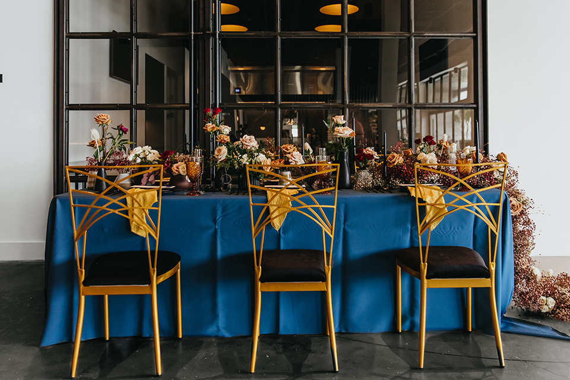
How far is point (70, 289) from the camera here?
224cm

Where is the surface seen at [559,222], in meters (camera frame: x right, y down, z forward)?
(2.61, 0.31, 3.89)

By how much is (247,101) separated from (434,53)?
1746 millimetres

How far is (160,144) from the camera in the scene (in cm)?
378

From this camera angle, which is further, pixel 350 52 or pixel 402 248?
pixel 350 52

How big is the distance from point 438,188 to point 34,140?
3.57m

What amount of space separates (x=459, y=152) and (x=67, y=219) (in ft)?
8.23

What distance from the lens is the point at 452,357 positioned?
2.09m

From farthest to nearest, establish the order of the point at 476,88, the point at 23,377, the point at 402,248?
the point at 476,88 > the point at 402,248 > the point at 23,377

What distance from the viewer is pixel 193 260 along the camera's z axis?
7.59ft

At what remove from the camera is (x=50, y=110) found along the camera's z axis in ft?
12.3

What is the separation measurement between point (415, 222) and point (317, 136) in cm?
162

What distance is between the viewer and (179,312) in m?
2.28

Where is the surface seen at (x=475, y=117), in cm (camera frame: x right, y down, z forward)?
(169, -64, 360)

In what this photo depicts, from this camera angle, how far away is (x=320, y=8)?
3.62 m

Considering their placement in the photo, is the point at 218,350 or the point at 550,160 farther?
the point at 550,160

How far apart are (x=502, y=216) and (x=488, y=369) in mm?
822

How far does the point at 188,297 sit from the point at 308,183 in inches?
43.2

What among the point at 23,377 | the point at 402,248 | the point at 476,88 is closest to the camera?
the point at 23,377

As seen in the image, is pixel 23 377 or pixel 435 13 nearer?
pixel 23 377

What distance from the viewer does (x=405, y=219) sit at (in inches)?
92.4

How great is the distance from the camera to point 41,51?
3.71 metres

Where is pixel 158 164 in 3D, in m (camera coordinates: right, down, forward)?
(-0.84, -0.17, 2.72)
